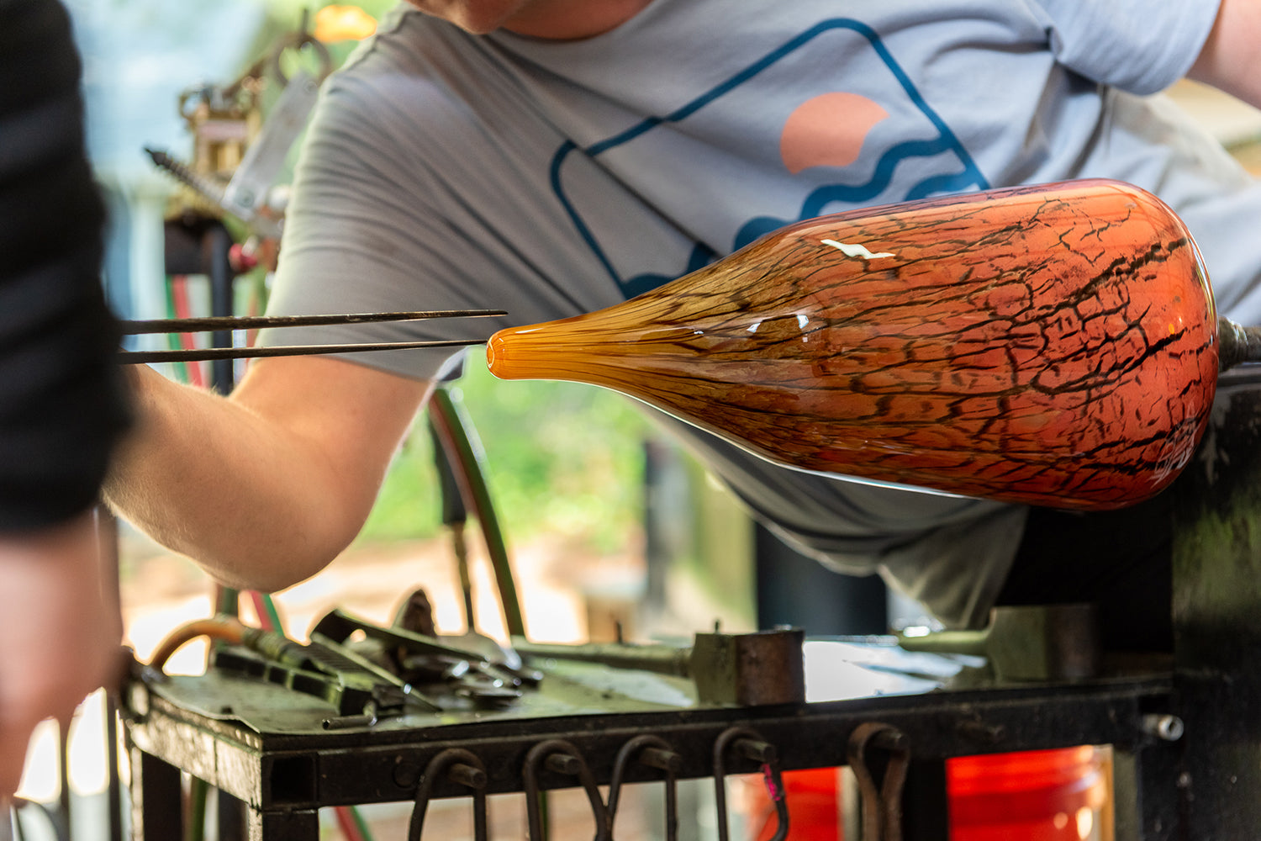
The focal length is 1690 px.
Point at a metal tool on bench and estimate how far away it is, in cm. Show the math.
Position in the image: (704, 663)
Edge pixels: (512, 646), (804, 671)
Apparent size = sqrt((804 - 512)**2 + (671 - 646)**2) = 293 px
Physical size ~ 17.3 cm
Distance = focal length * physical size / apparent size = 1690 * 17.3 / 293 = 99.8 cm
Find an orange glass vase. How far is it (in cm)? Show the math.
Position in the image: (931, 347)
Edge pixels: (487, 352), (1213, 342)
Apparent size = sqrt((1213 - 487)**2 + (352 - 342)**2) = 726 px
Physical size ~ 36.3 cm
Distance = focal length * physical size / apparent size = 1690 * 36.3 / 726 = 84.5 cm
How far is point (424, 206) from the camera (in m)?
1.22
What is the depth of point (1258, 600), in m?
1.00
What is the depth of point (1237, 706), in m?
1.01
